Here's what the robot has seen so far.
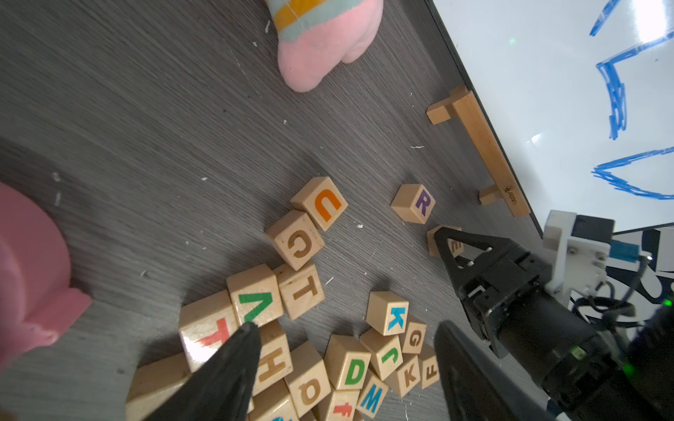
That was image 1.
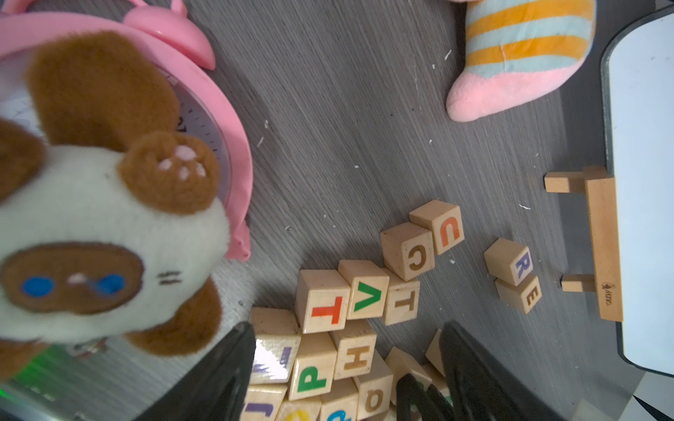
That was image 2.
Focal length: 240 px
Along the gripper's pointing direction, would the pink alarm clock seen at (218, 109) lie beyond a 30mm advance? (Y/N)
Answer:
Y
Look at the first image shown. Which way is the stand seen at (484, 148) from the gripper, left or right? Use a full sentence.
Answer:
To bring the tool in line with the stand seen at (484, 148), nudge it right.
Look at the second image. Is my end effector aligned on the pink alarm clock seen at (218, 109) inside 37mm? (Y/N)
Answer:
N
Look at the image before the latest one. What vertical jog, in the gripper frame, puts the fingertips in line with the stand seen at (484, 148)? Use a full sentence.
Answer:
The up/down move of the end effector in its own frame that lines it up with the stand seen at (484, 148) is 19mm up.
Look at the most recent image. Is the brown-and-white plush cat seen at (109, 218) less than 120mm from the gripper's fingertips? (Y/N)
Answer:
Y
